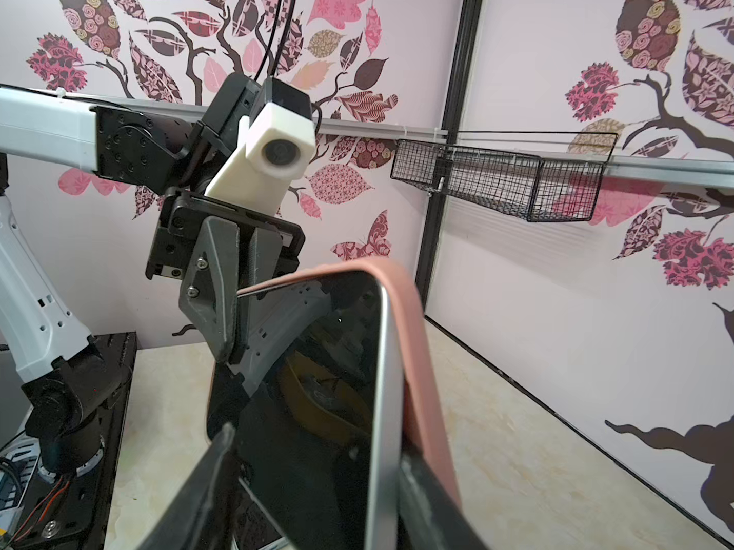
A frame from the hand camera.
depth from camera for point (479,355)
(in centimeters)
88.7 centimeters
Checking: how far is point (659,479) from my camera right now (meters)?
0.614 meters
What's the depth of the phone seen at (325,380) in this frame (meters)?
0.098 meters
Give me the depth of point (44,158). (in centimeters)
26.5 centimeters
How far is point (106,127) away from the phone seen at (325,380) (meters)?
0.300 meters
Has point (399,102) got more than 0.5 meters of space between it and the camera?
yes
